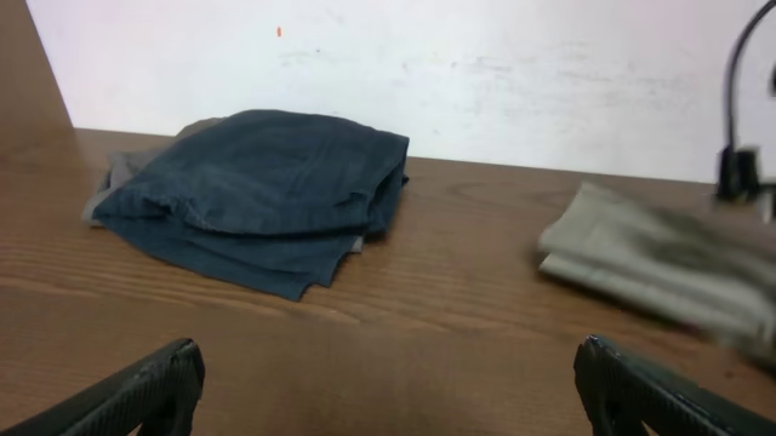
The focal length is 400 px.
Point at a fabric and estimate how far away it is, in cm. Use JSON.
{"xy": [255, 201], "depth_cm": 38.9}
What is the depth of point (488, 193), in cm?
53.1
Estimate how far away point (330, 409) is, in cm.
25.6
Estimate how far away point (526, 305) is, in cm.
35.1
